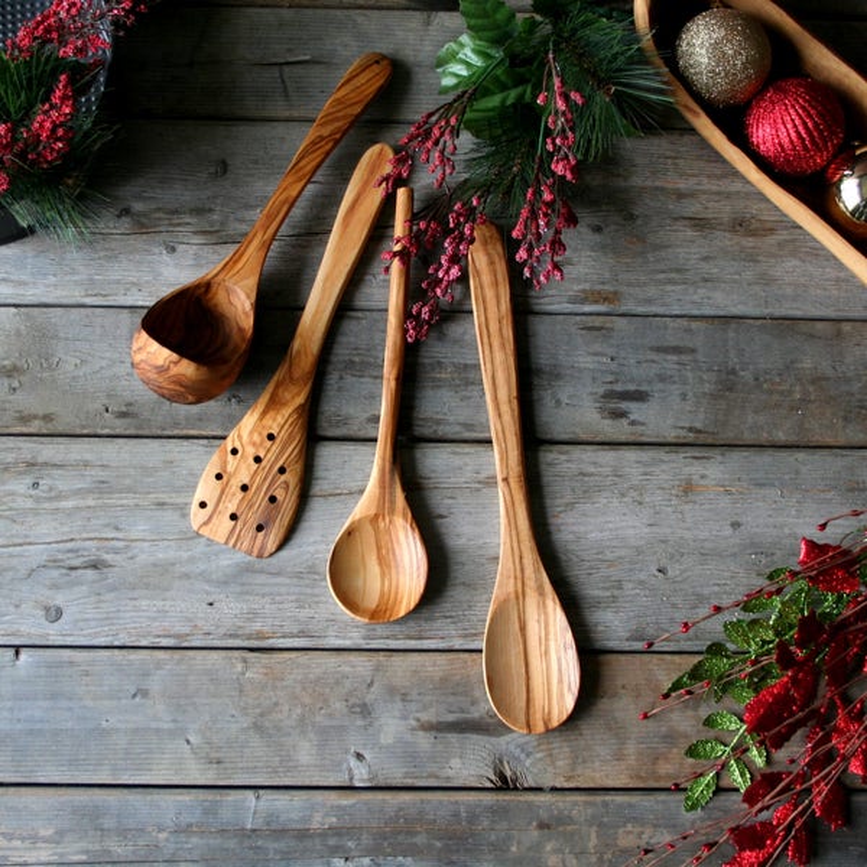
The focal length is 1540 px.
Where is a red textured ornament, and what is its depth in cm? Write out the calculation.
Location: (796, 126)
Endpoints: (746, 116), (844, 135)
Span in pixels = sqrt((844 - 746)^2 + (135 - 116)^2) = 100 px
Real span: about 6.2 cm
Depth = focal length * real span / span in pixels = 1540 * 6.2 / 100 = 95.5 cm
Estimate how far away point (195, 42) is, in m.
1.00
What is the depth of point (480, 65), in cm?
96.2
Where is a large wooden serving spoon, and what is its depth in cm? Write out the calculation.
Location: (522, 574)
Endpoints: (487, 223), (539, 730)
Span in pixels = sqrt((539 - 487)^2 + (730 - 223)^2) = 510 px
Real span: about 31.7 cm
Depth = focal length * real span / span in pixels = 1540 * 31.7 / 510 = 95.7 cm
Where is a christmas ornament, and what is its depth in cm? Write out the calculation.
Location: (724, 57)
Endpoints: (705, 12), (743, 103)
Span in pixels = sqrt((743 - 705)^2 + (103 - 12)^2) = 99 px
Real span: about 6.1 cm
Depth = focal length * real span / span in pixels = 1540 * 6.1 / 99 = 94.9 cm
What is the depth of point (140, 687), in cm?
95.9
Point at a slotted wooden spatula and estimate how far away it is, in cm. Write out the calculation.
Location: (281, 411)
Endpoints: (231, 546), (385, 145)
Span in pixels = sqrt((385 - 231)^2 + (546 - 145)^2) = 430 px
Real span: about 27.0 cm
Depth = focal length * real span / span in pixels = 1540 * 27.0 / 430 = 96.7 cm
